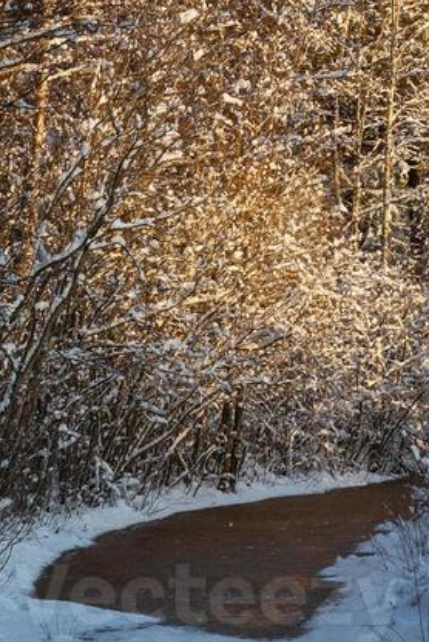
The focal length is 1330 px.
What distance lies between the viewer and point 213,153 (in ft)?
62.6

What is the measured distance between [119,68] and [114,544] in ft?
18.2

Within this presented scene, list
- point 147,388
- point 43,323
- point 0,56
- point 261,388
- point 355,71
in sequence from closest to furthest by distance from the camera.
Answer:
point 0,56
point 43,323
point 147,388
point 261,388
point 355,71

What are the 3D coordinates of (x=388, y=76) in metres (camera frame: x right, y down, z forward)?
(3.98, -5.61, 30.22)

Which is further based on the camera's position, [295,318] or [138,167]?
[295,318]

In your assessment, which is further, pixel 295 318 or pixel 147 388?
pixel 295 318

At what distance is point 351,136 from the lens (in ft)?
104

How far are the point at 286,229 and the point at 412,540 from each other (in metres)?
10.8

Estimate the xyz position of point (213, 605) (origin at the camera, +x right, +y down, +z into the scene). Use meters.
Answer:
(-0.01, 2.20, 10.40)

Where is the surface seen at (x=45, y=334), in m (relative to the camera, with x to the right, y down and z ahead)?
(-1.50, 0.11, 11.82)

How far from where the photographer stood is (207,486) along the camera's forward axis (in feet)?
66.3

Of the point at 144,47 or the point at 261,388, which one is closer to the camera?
the point at 144,47

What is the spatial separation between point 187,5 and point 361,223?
15.2 m

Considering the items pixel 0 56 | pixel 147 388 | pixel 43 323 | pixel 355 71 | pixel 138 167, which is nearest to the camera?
pixel 0 56

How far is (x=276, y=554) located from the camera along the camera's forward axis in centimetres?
1336

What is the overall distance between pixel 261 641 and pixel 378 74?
23.0 m

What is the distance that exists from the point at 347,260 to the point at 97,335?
9684 mm

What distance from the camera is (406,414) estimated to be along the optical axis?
2431cm

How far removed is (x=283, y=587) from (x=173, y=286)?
21.8ft

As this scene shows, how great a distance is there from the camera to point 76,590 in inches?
432

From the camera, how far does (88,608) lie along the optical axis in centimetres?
1006

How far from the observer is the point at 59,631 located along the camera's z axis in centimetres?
927

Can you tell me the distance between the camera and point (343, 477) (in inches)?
926
